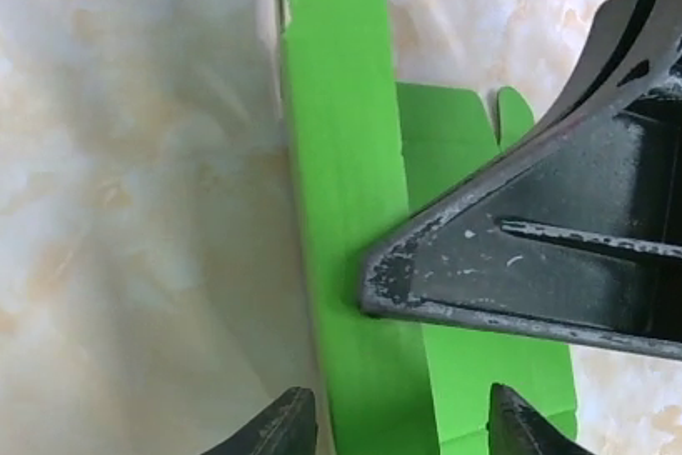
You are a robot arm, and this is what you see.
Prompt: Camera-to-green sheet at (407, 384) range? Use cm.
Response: 14.5 cm.

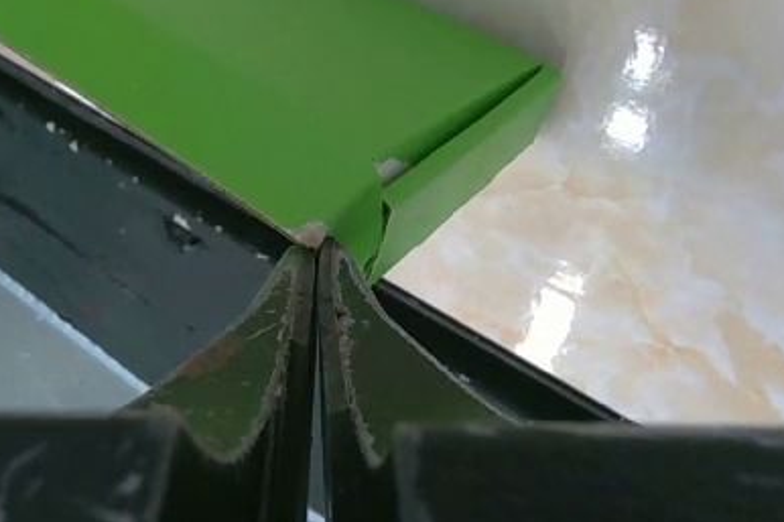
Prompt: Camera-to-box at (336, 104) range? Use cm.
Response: 16.8 cm.

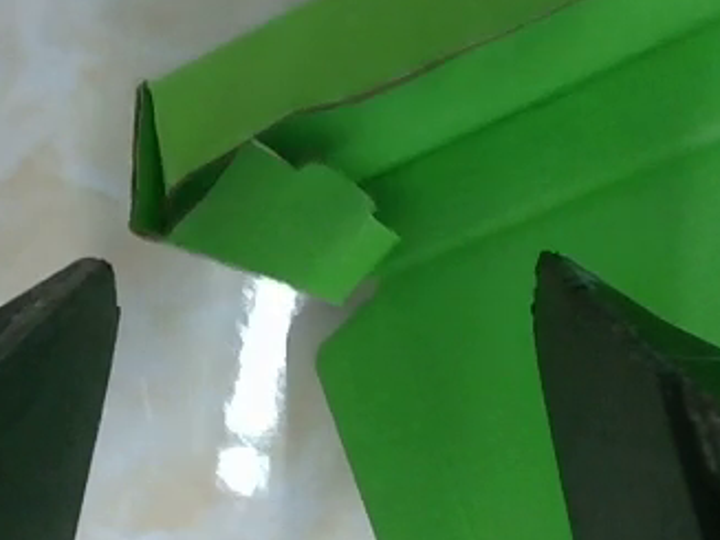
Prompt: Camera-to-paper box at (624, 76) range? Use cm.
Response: 18.7 cm.

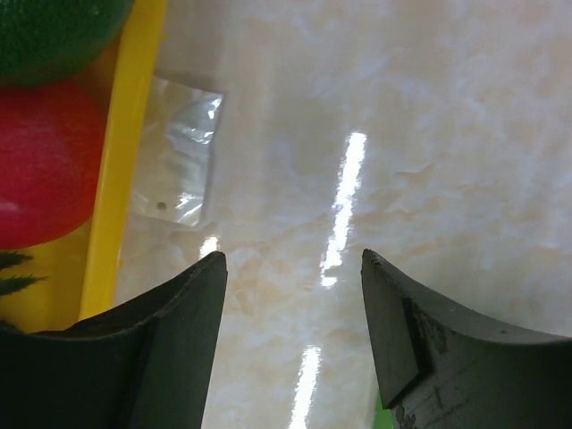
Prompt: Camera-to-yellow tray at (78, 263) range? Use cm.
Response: 20.4 cm.

